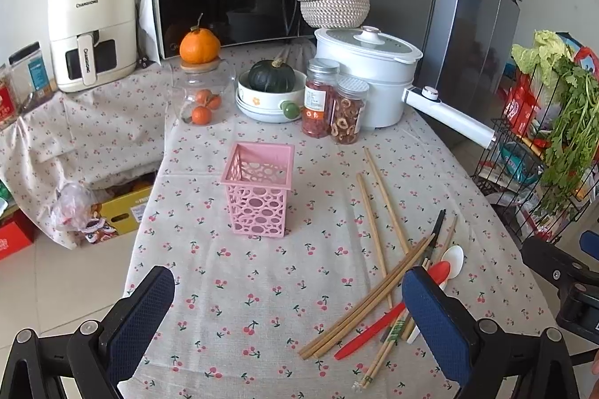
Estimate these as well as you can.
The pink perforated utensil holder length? 12.1 centimeters.
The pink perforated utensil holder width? 7.0 centimeters.
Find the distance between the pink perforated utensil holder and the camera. 36.9 centimeters.
